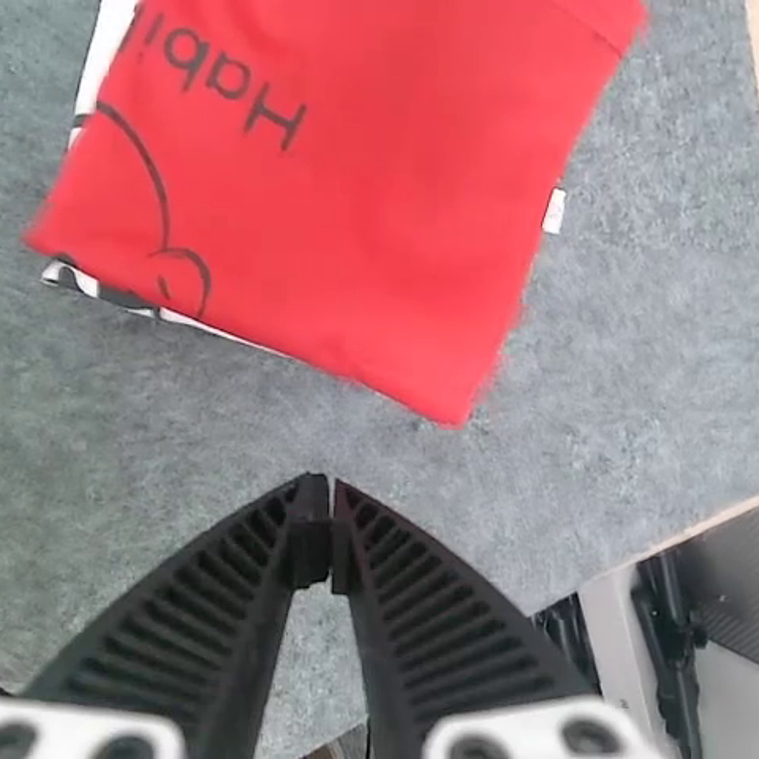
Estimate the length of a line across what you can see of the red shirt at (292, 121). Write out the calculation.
Actual size ≈ 16.6 cm
Edge pixels: (91, 48), (560, 219)
Apparent size = √((560 − 91)² + (219 − 48)²) = 499 px
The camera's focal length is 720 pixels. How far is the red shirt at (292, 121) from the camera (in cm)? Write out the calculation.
Depth = focal length × actual size / apparent size = 720 × 16.6 / 499 = 24.0 cm
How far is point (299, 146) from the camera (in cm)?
23.4
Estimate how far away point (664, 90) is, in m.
0.34
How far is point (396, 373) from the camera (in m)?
0.22
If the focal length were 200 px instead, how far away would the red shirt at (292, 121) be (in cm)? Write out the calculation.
Depth = focal length × actual size / apparent size = 200 × 16.6 / 499 = 6.7 cm
